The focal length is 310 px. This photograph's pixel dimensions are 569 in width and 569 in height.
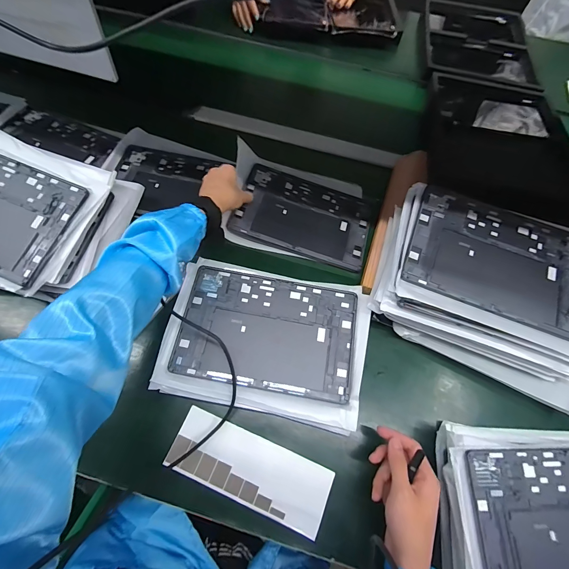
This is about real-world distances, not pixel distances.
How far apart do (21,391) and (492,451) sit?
0.486 meters

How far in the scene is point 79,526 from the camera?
1.626 ft

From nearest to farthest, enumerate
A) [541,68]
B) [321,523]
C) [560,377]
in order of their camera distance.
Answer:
[321,523] → [560,377] → [541,68]

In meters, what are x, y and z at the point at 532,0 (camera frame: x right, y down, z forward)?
(0.932, -1.065, 1.154)

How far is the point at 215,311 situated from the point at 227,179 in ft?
0.699

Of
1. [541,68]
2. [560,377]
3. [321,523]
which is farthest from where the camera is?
[541,68]

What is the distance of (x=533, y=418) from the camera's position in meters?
0.474

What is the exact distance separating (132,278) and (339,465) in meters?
0.360

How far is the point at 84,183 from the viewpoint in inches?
18.81

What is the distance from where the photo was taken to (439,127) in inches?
25.96

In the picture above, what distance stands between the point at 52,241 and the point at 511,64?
1224 millimetres

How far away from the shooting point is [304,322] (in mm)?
470

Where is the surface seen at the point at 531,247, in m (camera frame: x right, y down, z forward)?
(0.369, -0.055, 0.459)

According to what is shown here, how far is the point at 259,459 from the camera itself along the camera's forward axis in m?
0.426

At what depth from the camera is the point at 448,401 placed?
0.493 meters

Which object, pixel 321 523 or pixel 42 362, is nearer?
pixel 42 362

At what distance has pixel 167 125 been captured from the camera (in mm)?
674

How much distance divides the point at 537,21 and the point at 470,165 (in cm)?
101.6

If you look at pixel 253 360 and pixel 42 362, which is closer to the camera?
pixel 42 362

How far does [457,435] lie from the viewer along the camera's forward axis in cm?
39.7

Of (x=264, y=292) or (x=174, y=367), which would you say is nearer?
(x=174, y=367)

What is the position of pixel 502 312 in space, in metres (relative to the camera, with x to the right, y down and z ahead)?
(0.301, 0.039, 0.424)

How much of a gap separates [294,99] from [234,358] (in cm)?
98.5
